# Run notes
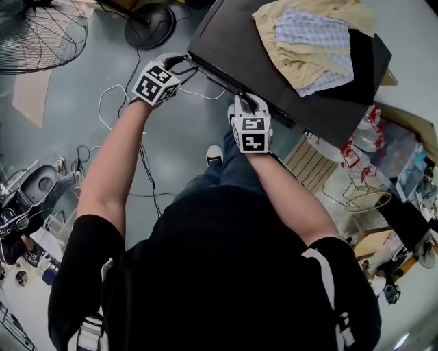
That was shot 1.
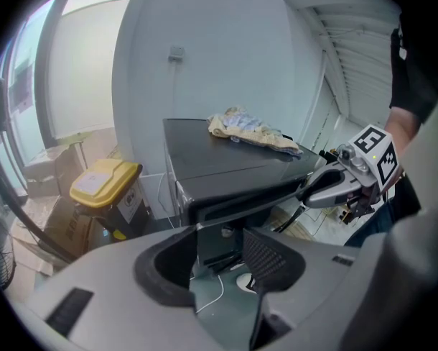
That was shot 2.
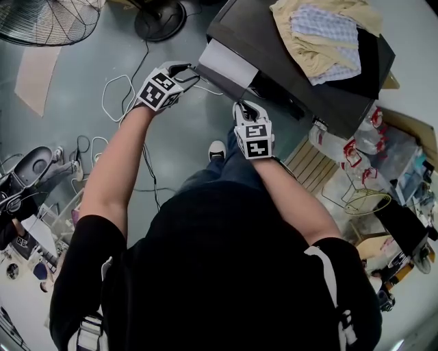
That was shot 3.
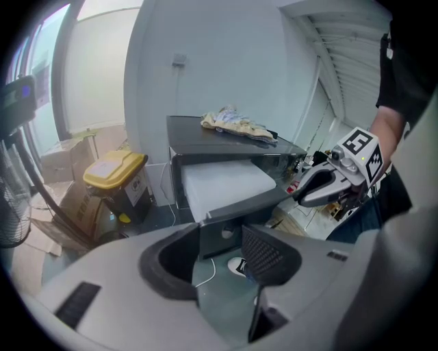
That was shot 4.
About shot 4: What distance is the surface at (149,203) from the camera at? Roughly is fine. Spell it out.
eighty-seven centimetres
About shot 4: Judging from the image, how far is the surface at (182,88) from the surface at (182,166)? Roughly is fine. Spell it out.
seventy-seven centimetres
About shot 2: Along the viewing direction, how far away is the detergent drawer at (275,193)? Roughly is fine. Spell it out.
fifteen centimetres
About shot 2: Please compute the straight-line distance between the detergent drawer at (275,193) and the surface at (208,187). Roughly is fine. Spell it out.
ten centimetres
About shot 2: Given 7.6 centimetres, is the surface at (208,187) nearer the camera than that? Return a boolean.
false
